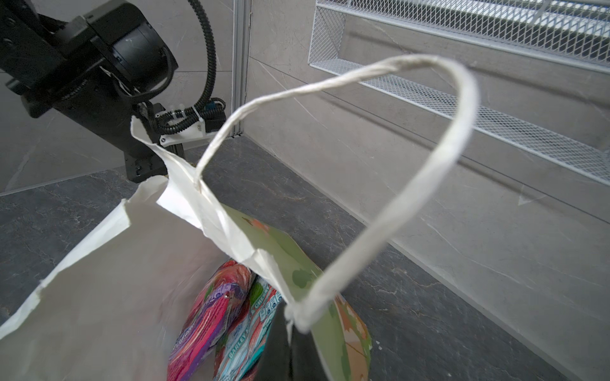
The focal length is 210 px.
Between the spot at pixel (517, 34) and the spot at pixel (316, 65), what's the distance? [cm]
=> 27.9 cm
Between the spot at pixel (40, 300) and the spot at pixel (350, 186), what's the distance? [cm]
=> 54.0 cm
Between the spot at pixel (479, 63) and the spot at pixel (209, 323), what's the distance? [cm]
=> 50.0 cm
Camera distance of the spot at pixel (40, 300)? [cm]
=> 12.6 cm
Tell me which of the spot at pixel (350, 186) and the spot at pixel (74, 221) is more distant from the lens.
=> the spot at pixel (350, 186)
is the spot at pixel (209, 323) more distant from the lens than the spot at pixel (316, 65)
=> no
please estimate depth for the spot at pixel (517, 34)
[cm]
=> 28.2 cm
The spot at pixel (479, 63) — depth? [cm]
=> 33.6 cm
